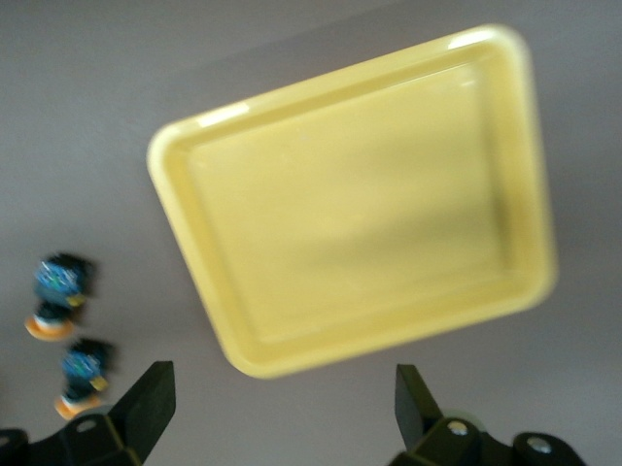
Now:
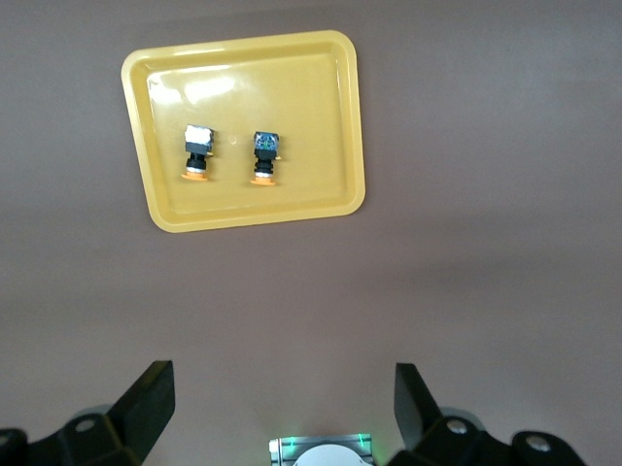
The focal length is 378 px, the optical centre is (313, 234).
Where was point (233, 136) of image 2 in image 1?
[329, 219]
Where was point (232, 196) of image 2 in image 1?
[339, 303]
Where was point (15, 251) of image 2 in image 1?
[51, 424]
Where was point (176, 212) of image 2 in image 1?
[262, 340]
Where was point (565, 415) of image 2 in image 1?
out of view
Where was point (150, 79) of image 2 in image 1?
[192, 160]
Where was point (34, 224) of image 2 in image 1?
[69, 386]
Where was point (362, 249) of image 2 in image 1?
[540, 344]
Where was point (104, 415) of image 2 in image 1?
on the gripper
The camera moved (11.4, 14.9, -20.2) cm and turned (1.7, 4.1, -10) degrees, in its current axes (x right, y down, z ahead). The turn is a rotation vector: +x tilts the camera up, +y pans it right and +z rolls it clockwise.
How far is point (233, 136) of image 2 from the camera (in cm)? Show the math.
Match in image 1: (329, 219)
Lens distortion: small
Corrected for the turn = (329, 219) rotated by (-1.7, -4.1, 10) degrees = (303, 231)
Shift in y = 231 − 136 = 95 px
Pixels from centre = 231 − 234 = -3 px
Depth = (focal length × move down − pixels from centre × move ahead) / shift = (378 × 14.9 − (-3) × (-20.2)) / 95 = (5632.2 − 60.6) / 95 = 5571.6 / 95 = 58.6 cm
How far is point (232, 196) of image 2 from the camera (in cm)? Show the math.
Match in image 1: (339, 303)
Lens distortion: small
Corrected for the turn = (339, 303) rotated by (-1.7, -4.1, 10) degrees = (299, 316)
Shift in y = 316 − 196 = 120 px
Pixels from centre = 316 − 234 = 82 px
Depth = (focal length × move down − pixels from centre × move ahead) / shift = (378 × 14.9 − 82 × (-20.2)) / 120 = (5632.2 − (-1656.4)) / 120 = 7288.6 / 120 = 60.7 cm
